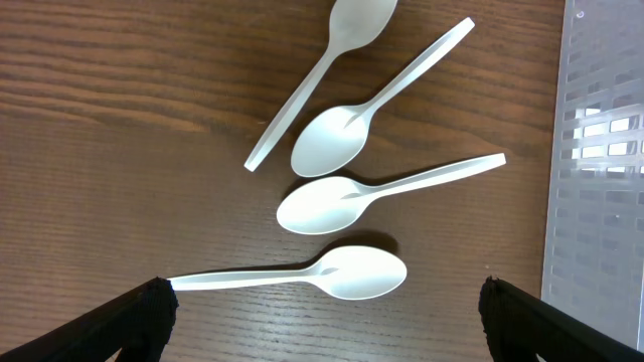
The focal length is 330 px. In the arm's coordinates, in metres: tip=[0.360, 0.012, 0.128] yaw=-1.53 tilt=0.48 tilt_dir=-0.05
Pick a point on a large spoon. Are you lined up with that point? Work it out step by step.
Large spoon: pixel (356, 273)
Where the gripper would land: (314, 235)
Offset right in the image ~ 0.030 m
Offset up in the image ~ -0.026 m
Image right, in the arm's axes = (cos(yaw), sin(yaw)) = (cos(-1.53), sin(-1.53)) = (0.041, -0.999)
Image up, in the arm's axes = (-sin(yaw), cos(yaw)) = (0.999, 0.041)
Move = offset right * image right + offset up * image up = 0.030 * (0.041, -0.999) + (-0.026) * (0.999, 0.041) = (-0.025, -0.031) m
Target = tip + move = (0.360, 0.012) + (-0.025, -0.031) = (0.335, -0.019) m
Distance to move = sqrt((-0.025)**2 + (-0.031)**2) = 0.040 m
Lined up (within 0.02 m)? 0.040 >= 0.02, so no
